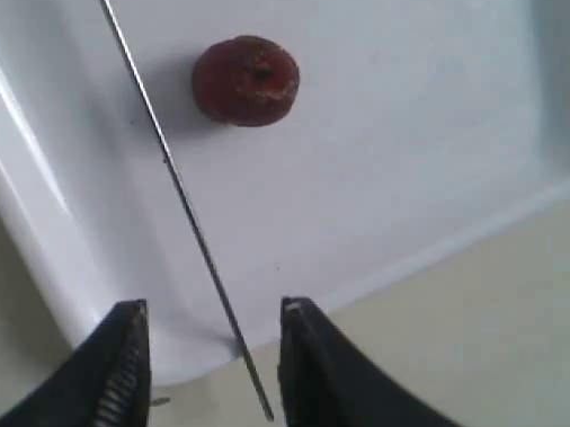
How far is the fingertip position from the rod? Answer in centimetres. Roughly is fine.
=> Around 9 cm
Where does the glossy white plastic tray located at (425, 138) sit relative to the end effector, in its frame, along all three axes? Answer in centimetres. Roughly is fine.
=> 7 cm to the right, 2 cm up, 8 cm forward
